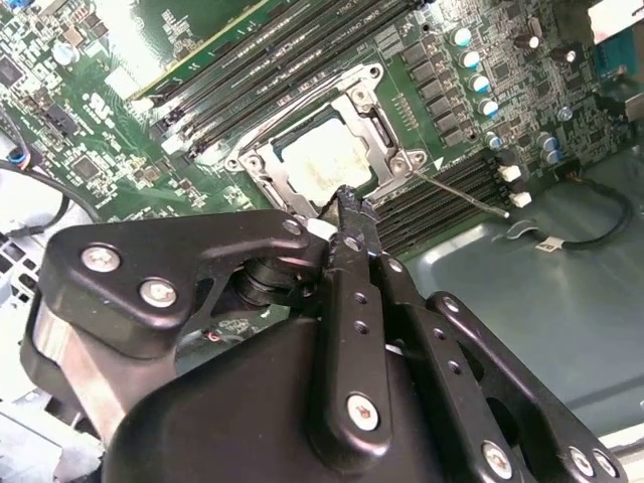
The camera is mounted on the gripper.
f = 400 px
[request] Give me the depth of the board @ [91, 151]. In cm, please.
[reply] About 22.7 cm from the camera.
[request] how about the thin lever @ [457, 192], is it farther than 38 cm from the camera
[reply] No
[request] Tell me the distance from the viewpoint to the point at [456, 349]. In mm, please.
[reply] About 90 mm.
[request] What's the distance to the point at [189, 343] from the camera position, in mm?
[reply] Its depth is about 321 mm.
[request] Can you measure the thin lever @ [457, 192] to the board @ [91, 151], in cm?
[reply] About 21.7 cm apart.
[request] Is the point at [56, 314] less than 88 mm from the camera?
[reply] Yes
